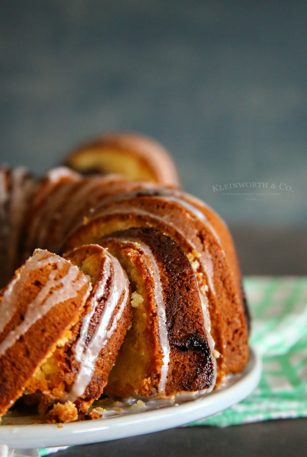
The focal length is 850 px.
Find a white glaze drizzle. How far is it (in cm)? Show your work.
Position in the image: (102, 325)
Edges: (73, 401), (119, 263)
Apparent span = √((119 - 73)² + (401 - 263)²) = 145 px
Real span ≈ 7.4 cm
Distance = focal length · real span / apparent span = 850 · 7.4 / 145 = 43.4 cm
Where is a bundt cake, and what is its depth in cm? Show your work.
Position in the image: (197, 251)
Edges: (129, 194), (246, 360)
Apparent span = √((246 - 129)² + (360 - 194)²) = 203 px
Real span ≈ 12.3 cm
Distance = focal length · real span / apparent span = 850 · 12.3 / 203 = 51.5 cm
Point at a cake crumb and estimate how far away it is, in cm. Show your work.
Position in the image: (63, 413)
Edges: (49, 416), (77, 409)
Apparent span = √((77 - 49)² + (416 - 409)²) = 29 px
Real span ≈ 1.4 cm
Distance = focal length · real span / apparent span = 850 · 1.4 / 29 = 41.0 cm
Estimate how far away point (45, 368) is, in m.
0.42
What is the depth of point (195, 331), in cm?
46.4
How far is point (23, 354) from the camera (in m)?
0.41
